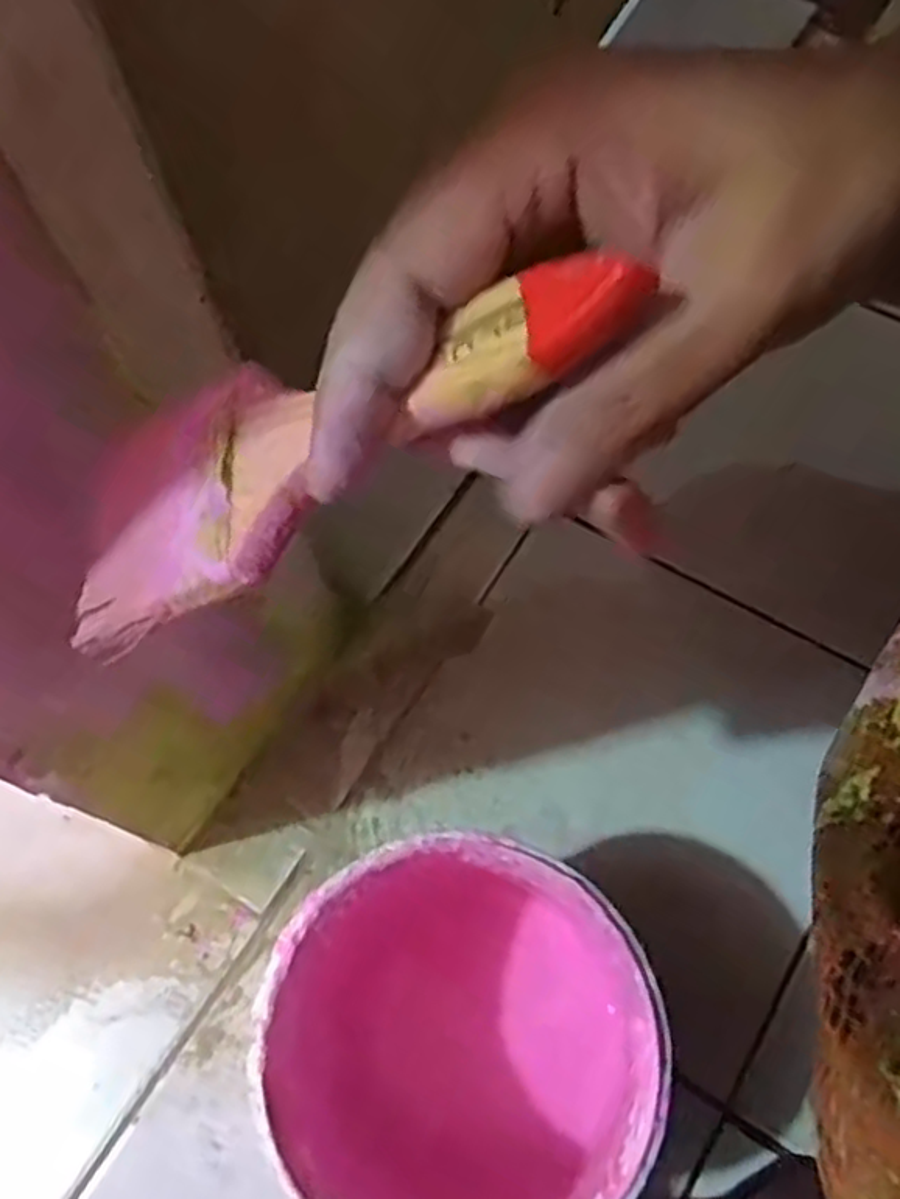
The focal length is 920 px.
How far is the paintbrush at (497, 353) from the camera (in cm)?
21.1
